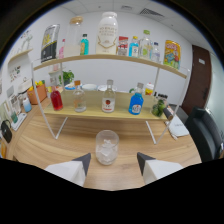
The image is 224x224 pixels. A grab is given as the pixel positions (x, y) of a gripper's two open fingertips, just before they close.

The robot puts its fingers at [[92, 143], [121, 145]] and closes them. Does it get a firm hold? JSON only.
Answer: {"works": true}

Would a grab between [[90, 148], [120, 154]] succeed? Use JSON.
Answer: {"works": true}

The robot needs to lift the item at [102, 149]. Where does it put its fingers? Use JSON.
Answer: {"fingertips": [[92, 143], [121, 145]]}

